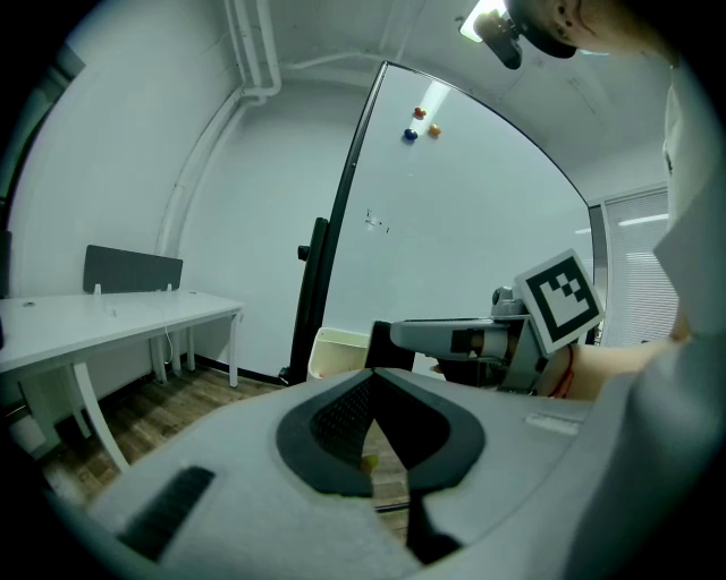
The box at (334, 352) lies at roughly 21.9 centimeters from the camera.
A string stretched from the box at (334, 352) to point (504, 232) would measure 42.7 centimeters.
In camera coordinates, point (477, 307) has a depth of 30.7 centimeters.
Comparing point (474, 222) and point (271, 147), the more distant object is point (271, 147).
